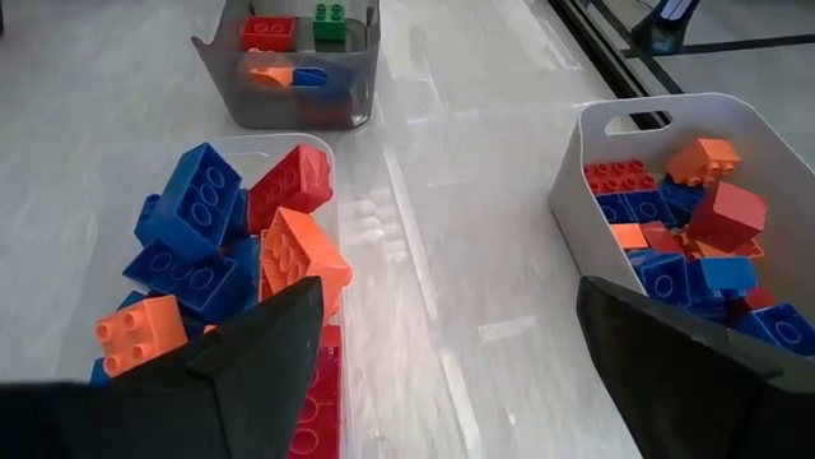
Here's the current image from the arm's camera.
**Question:** Bucketing x into two bins where bin 0 is the left half, which does the blue block at (187, 221) fall in, column 0 or column 1?
**Answer:** column 0

**Question:** Would moving the orange block at (140, 332) a bit to the left, as the camera sees it, bring it sideways closer to the red block at (729, 217)?
**Answer:** no

**Question:** If a visual-servo error is the blue block at (187, 221)'s pixel position minus the red block at (729, 217)'s, does the x part of that error point left or right?
**Answer:** left

**Question:** If each object's y is its pixel distance from the top edge of the image, which is farther from zero, the orange block at (140, 332) or the blue block at (187, 221)?
**Answer:** the orange block

